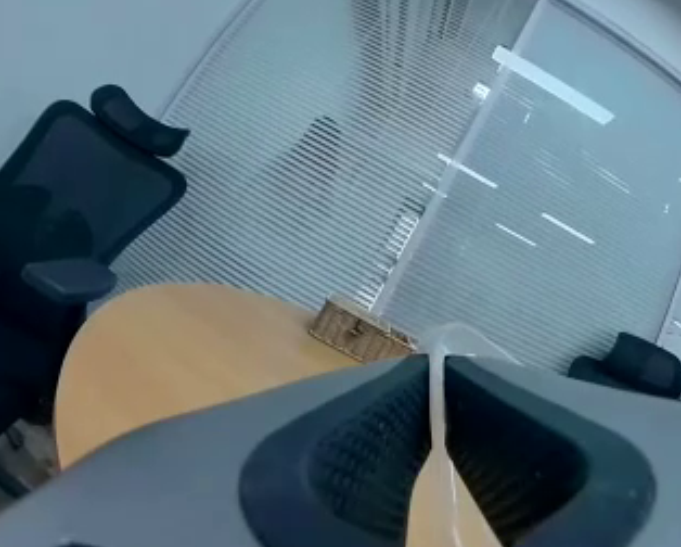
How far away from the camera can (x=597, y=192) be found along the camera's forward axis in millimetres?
998

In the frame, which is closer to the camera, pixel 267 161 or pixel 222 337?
pixel 222 337

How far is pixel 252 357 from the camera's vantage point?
620 mm

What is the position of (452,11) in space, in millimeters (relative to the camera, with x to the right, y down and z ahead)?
(418, -1101, 1047)

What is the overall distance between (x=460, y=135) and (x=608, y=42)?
0.95m

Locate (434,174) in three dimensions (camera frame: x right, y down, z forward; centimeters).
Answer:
(32.9, -35.0, 110.1)

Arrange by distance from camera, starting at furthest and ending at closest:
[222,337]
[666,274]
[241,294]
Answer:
[666,274] → [241,294] → [222,337]

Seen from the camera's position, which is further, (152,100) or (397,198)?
(152,100)

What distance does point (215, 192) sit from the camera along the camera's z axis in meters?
1.23

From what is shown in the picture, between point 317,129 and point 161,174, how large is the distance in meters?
0.56

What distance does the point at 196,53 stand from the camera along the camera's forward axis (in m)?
1.23

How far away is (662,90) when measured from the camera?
0.89 metres

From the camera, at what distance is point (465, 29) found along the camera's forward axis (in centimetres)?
104.4

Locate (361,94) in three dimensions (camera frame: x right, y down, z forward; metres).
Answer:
(0.051, -0.670, 1.128)

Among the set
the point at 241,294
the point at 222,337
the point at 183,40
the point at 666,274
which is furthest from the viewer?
the point at 183,40

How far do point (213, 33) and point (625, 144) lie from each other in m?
1.87

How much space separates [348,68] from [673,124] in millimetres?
1543

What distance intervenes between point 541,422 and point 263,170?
1.25 meters

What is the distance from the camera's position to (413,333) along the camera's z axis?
1.14 metres

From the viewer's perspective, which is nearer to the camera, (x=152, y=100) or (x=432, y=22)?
(x=432, y=22)

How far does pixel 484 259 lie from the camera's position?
1.09 m

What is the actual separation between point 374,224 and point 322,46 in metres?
0.76

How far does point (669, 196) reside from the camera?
936mm
